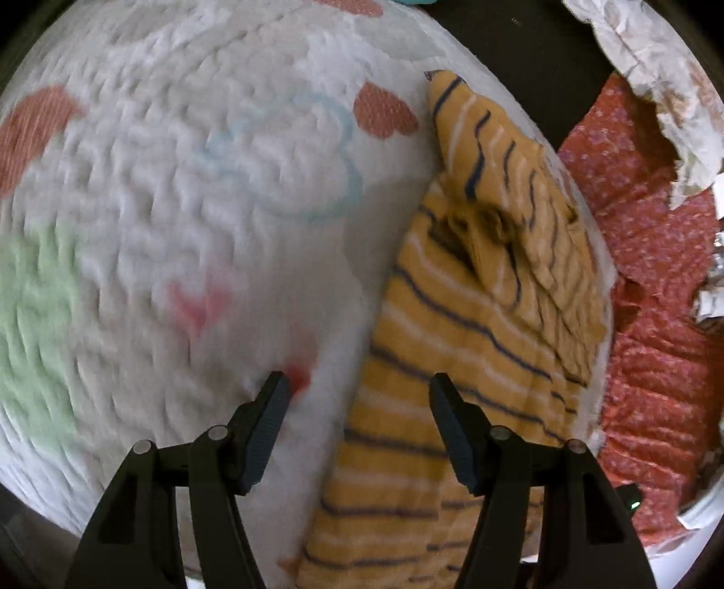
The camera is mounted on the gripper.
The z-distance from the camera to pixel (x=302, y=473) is 11.3 centimetres.
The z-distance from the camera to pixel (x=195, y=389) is 9.3 centimetres.
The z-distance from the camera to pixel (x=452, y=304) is 16.0 centimetres.
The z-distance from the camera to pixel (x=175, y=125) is 9.3 centimetres.
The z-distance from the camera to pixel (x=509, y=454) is 6.1 centimetres.
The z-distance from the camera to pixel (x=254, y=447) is 7.1 centimetres.
